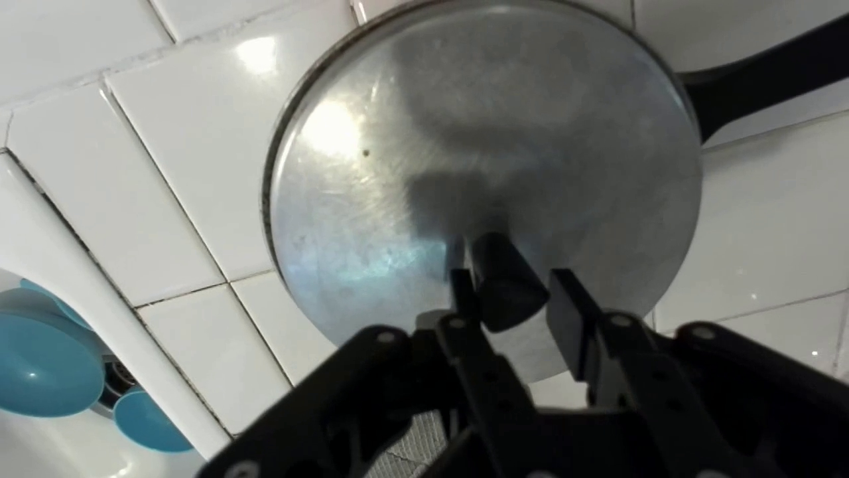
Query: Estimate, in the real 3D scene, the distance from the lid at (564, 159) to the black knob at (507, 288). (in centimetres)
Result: 4.6 cm.
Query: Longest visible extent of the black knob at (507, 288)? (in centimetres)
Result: 3.2 cm.
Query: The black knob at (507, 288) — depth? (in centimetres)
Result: 14.4 cm.
